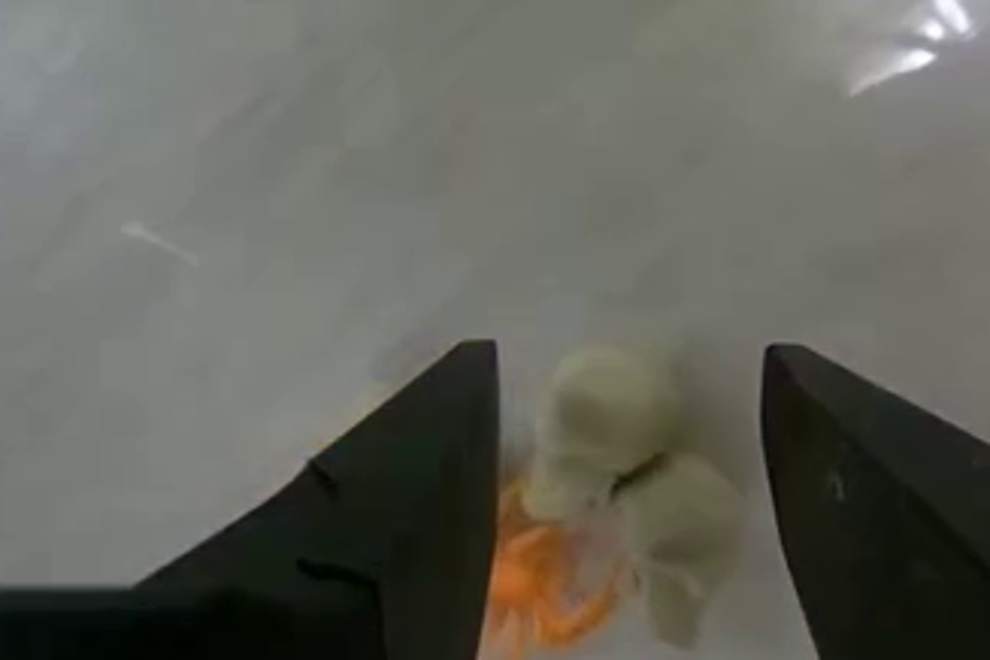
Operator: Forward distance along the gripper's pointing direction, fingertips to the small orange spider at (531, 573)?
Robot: 0.4 inches.
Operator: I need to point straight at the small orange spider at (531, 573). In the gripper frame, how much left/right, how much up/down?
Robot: 0.5 inches to the left; 1.3 inches down.
